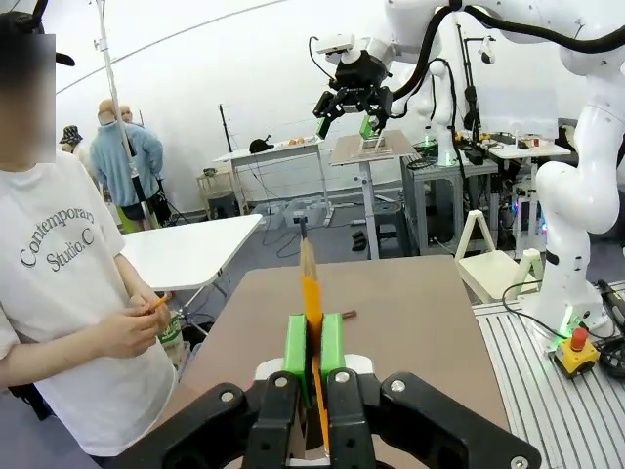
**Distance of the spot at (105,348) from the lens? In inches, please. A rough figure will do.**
~19 in.

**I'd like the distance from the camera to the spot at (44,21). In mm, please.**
~3725 mm.

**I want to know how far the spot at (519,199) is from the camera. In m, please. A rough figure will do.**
~2.31 m.

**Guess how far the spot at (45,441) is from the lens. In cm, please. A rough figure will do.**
~148 cm.

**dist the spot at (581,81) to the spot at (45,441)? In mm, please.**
~5648 mm.

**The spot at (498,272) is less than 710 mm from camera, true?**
Nope.

